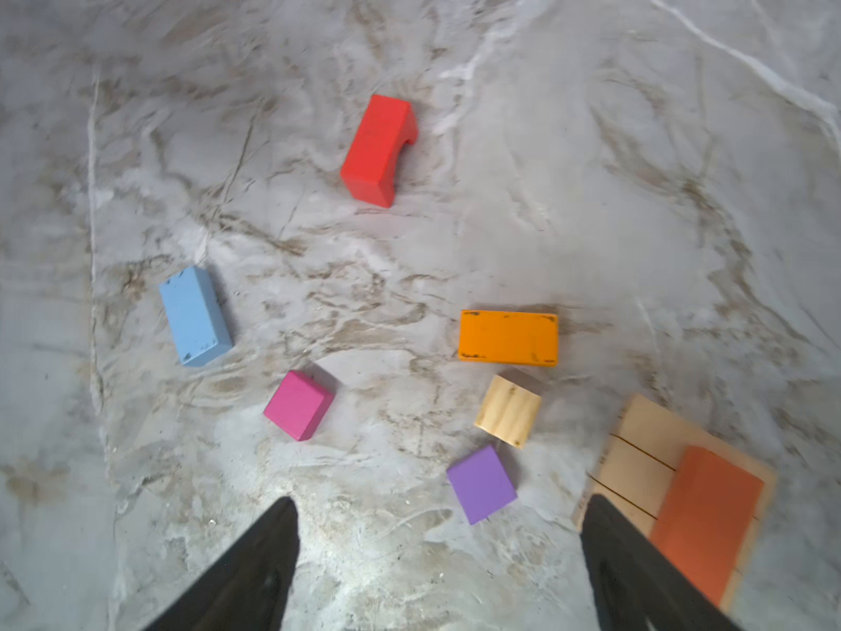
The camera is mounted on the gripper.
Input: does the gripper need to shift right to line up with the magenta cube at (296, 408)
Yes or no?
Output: No
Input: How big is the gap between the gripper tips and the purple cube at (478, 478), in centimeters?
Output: About 10.9 centimeters from the purple cube at (478, 478).
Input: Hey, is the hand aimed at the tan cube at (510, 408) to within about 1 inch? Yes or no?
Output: No
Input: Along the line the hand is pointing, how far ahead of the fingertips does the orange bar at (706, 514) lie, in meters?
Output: 0.046 meters or so.
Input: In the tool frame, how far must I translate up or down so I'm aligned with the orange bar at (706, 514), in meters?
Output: The up/down move of the end effector in its own frame that lines it up with the orange bar at (706, 514) is 0.067 meters down.
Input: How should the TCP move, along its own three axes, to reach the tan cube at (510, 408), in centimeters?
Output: In the gripper's frame, the offset from the fingertips to the tan cube at (510, 408) is 4.1 centimeters right, 4.9 centimeters down and 9.5 centimeters forward.
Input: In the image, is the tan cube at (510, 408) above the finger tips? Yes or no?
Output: Yes.
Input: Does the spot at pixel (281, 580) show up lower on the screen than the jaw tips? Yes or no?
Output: Yes.
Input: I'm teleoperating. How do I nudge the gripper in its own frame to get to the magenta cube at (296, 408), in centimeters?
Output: It's 8.6 centimeters left, 5.9 centimeters down and 10.8 centimeters forward.
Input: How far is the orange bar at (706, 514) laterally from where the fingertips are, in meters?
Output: Something like 0.127 meters right.
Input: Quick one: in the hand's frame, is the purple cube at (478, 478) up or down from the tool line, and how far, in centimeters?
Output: In the tool frame, the vertical correction needed to align with the purple cube at (478, 478) is 7.7 centimeters down.
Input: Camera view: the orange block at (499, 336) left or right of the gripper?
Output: Easy: right.
